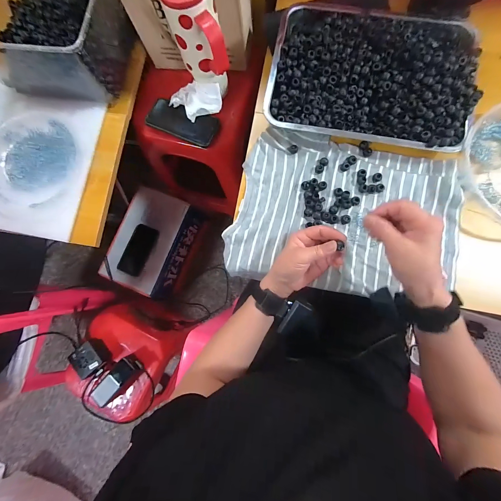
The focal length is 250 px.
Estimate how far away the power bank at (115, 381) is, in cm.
66.0
